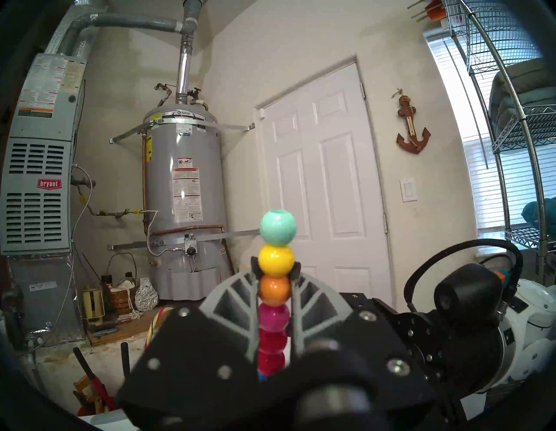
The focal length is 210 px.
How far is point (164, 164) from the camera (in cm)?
142.7
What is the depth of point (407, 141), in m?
0.985
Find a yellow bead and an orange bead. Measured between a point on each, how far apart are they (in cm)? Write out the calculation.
Yellow bead: at (277, 261), depth ~ 9.2 cm
Orange bead: at (273, 290), depth ~ 9.8 cm
Difference across the image ~ 1.5 cm
Depth difference = 9.8 - 9.2 = 0.6 cm
Distance = sqrt(difference across the image**2 + depth difference**2) = sqrt(1.5**2 + 0.6**2) = 1.6 cm
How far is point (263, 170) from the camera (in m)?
1.641
